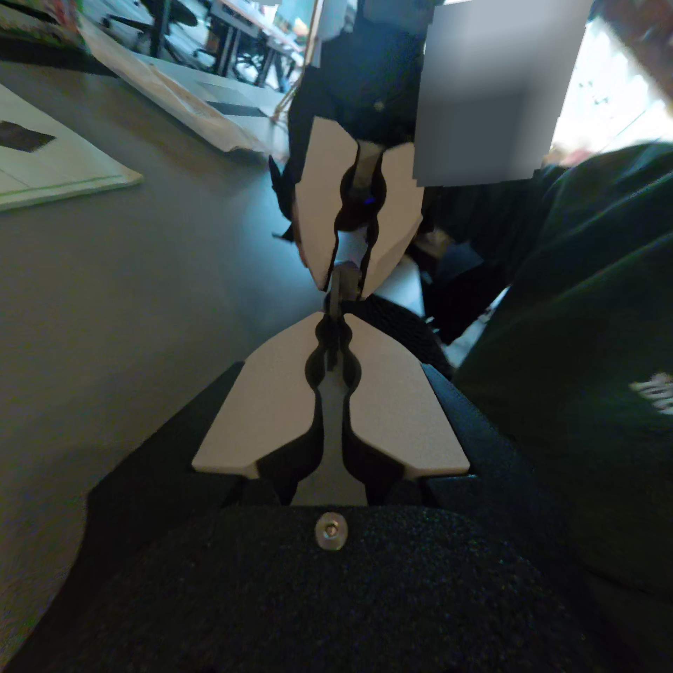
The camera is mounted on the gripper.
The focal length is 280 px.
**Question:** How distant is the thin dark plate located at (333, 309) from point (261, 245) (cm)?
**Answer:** roughly 24.3 centimetres

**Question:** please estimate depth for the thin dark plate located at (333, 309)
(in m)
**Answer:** Estimated at 0.129 metres.

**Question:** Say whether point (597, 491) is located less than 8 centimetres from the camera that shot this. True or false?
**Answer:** False.

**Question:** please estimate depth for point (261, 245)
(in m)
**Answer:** About 0.335 metres from the camera.

